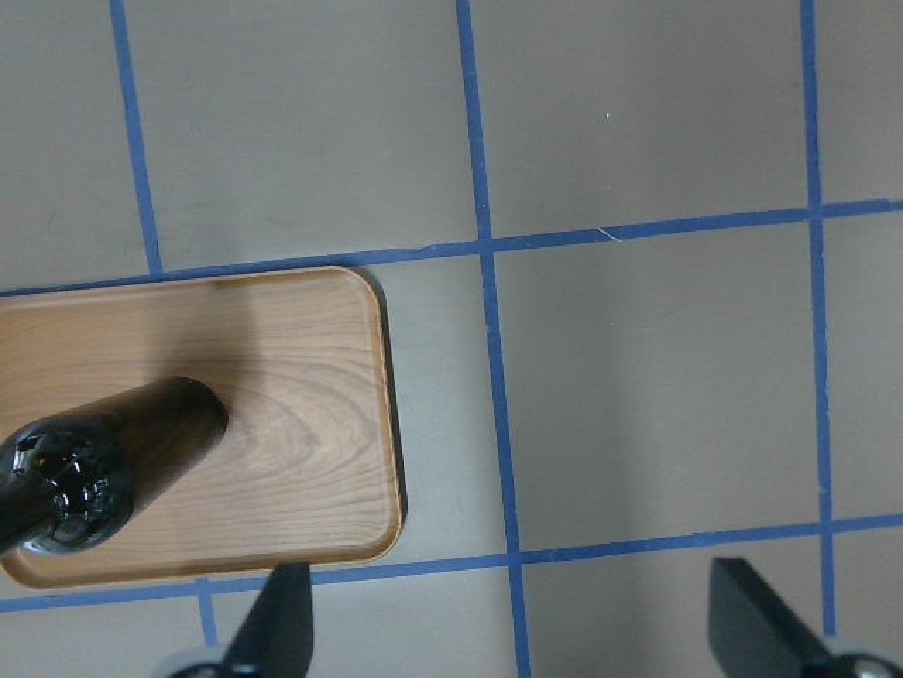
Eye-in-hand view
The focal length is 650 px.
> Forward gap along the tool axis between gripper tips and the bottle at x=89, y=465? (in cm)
15.5
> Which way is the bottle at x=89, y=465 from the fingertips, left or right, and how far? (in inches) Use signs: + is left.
+7.5
